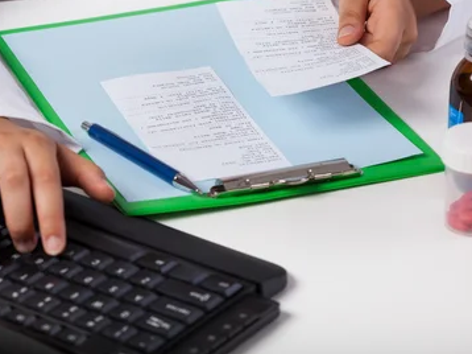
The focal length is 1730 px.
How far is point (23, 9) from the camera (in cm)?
143.1
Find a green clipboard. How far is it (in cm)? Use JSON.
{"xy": [257, 197], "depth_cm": 112.8}
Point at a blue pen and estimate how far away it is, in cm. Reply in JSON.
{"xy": [139, 156], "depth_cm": 115.9}
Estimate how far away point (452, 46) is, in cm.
135.2
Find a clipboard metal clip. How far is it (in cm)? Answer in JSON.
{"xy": [285, 177], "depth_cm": 113.5}
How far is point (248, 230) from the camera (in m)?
1.102
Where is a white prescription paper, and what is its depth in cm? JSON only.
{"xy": [194, 123], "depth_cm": 120.5}
